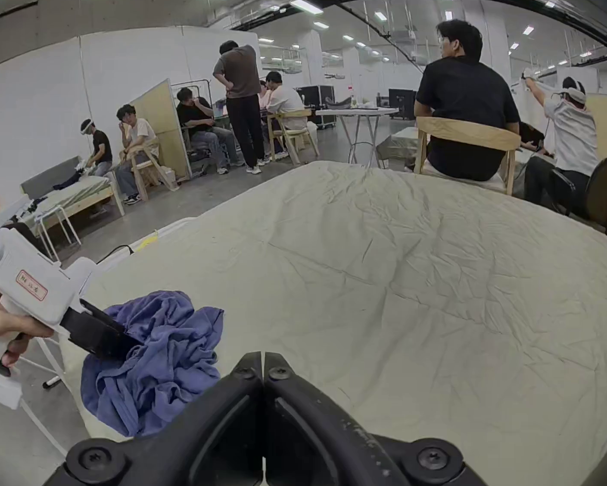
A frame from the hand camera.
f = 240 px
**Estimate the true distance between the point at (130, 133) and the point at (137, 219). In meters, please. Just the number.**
1.17

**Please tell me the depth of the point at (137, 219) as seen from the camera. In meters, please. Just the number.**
2.06

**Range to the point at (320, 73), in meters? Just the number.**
6.53

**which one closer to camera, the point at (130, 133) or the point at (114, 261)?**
point at (114, 261)

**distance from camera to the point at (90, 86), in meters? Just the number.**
2.42

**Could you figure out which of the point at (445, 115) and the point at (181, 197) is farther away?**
point at (181, 197)

